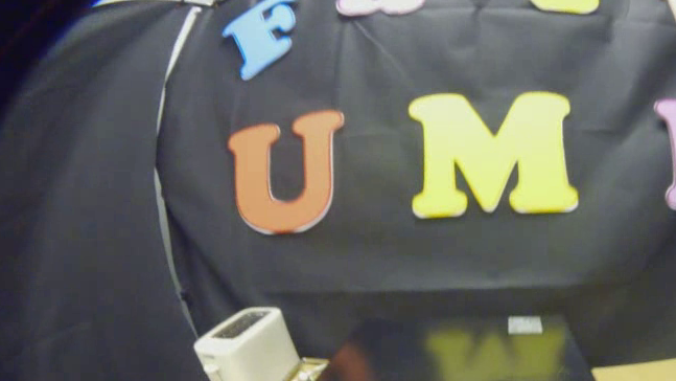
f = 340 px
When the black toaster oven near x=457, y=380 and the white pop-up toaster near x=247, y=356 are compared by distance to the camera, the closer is the black toaster oven.
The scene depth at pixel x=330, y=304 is 28.1 in.
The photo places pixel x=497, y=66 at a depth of 25.3 in.
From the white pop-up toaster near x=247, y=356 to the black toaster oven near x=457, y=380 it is 16.0 in.
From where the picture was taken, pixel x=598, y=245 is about 20.0 in away.
